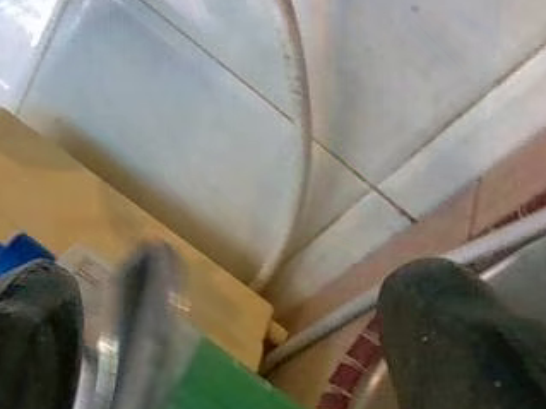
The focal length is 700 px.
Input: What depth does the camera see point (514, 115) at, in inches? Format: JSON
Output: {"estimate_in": 16.0}
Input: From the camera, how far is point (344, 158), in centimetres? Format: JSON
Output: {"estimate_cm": 45.9}
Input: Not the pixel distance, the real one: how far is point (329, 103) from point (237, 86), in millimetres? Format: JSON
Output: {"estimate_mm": 62}
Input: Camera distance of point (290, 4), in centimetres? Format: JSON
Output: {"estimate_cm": 36.9}
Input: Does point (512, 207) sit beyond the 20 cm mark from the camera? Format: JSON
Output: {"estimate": true}
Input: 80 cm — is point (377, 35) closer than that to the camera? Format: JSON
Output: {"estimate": true}
